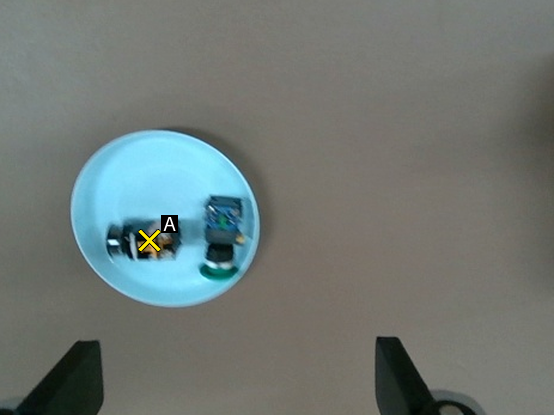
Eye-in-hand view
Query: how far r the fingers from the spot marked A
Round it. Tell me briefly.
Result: roughly 30 centimetres
